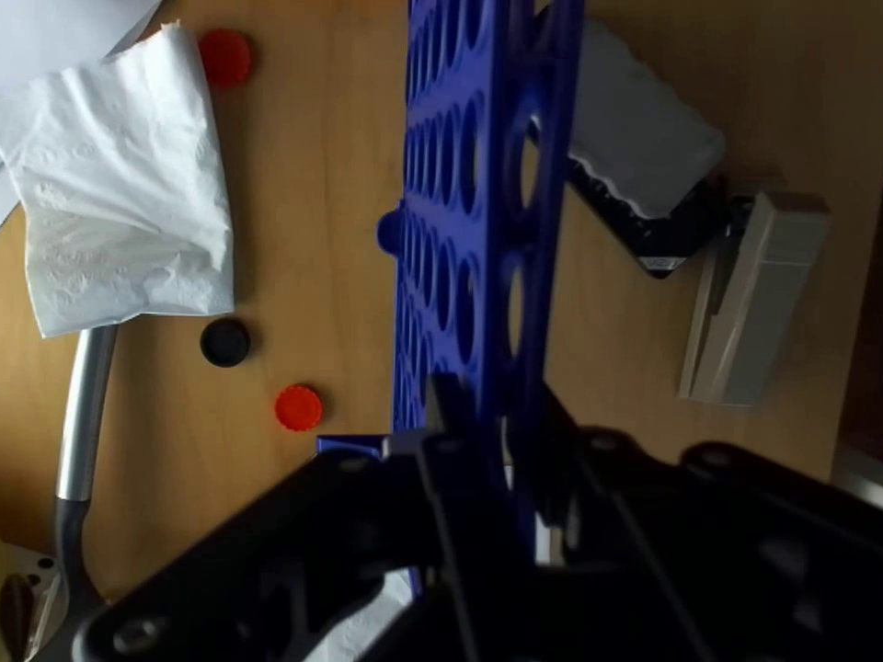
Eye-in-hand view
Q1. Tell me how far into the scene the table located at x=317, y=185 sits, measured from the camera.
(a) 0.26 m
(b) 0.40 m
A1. (b)

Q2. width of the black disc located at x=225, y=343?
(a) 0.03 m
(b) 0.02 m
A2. (a)

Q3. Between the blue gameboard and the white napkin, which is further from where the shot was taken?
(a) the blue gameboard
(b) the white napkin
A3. (b)

